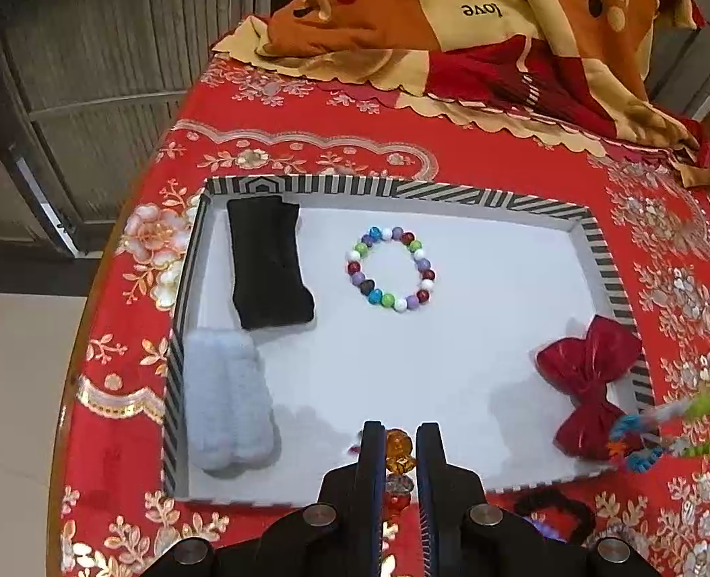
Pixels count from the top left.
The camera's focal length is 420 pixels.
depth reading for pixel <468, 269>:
32.1 cm
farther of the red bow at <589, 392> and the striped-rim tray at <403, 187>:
The striped-rim tray
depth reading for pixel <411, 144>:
39.8 cm
